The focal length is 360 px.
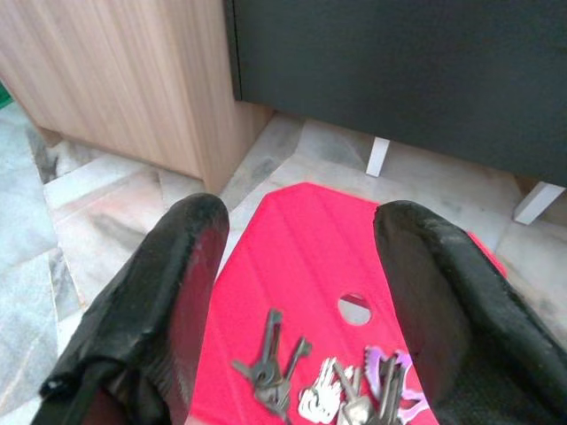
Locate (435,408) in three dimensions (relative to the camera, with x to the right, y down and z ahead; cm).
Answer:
(3.1, 4.0, 7.2)

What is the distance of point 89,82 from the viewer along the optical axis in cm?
78.8

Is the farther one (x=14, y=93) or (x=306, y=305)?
(x=14, y=93)

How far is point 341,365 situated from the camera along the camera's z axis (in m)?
0.293

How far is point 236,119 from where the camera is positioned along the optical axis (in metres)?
0.930

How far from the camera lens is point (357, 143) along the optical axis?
113.4 cm

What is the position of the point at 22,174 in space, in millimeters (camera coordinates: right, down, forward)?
(-753, -97, 1036)

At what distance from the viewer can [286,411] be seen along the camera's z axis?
0.269 meters

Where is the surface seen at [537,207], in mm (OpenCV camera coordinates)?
(640, -2, 897)

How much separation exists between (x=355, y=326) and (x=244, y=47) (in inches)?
25.57

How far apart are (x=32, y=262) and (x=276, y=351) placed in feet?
2.707

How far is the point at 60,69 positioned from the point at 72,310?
53.5 centimetres

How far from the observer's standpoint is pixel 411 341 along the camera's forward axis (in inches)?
3.18

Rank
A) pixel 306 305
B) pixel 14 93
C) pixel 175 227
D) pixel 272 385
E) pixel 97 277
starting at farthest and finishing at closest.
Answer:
pixel 14 93 → pixel 97 277 → pixel 306 305 → pixel 272 385 → pixel 175 227

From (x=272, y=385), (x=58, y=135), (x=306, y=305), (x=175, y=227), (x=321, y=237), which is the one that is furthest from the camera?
(x=58, y=135)

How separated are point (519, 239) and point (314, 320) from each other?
0.841 m

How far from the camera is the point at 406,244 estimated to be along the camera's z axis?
0.081 meters

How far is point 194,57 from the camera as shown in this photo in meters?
0.685

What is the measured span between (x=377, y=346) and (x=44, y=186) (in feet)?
3.431

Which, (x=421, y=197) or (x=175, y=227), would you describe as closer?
(x=175, y=227)

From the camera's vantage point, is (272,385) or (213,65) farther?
(213,65)

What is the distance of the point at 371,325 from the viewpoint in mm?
317

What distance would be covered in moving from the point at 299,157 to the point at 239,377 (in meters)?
0.861
